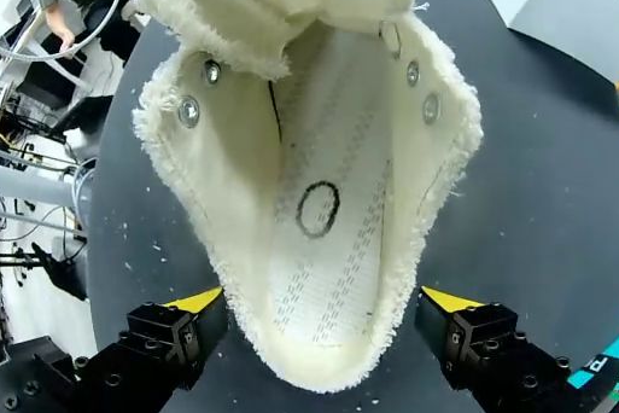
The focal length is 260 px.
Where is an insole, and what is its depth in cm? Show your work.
Position in the image: (332, 109)
Edges: (280, 184), (383, 188)
Size in pixels = √((383 − 280)² + (188 − 184)²) = 103 px
Real size ≈ 6.0 cm
Distance = focal length × real size ÷ size in pixels = 260 × 6.0 ÷ 103 = 15.1 cm
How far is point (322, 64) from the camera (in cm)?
15.7
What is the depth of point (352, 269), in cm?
13.9
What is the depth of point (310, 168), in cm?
14.7
